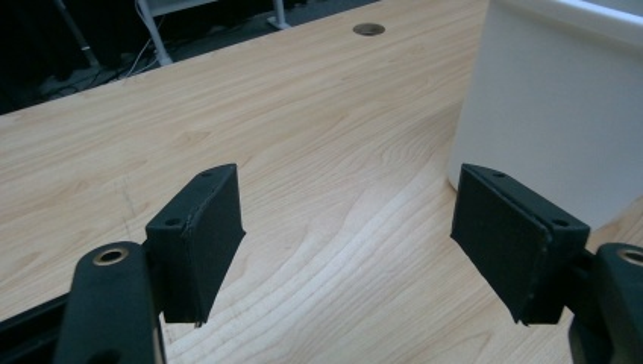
> How far back from the lens is the point at x=373, y=240?
9.7 inches
> What is the true 3D distance from the point at x=322, y=257 to the point at x=184, y=282?
6.7 inches
> Please estimate how far the point at x=469, y=343 lies from the point at x=373, y=240.
3.5 inches
> Distance of the point at x=184, y=282 from the lens?
2.9 inches
> How far into the scene is the point at x=194, y=304, counting from the camera?
2.9 inches
> If you stretched a string from the point at x=548, y=181 straight to the point at x=56, y=25, how long would it be?
87.5 inches
> What's the distance from my viewpoint to the point at x=56, y=25?
65.1 inches
> From the viewpoint of this shot, is the point at x=322, y=257 under 20 inches away?
yes
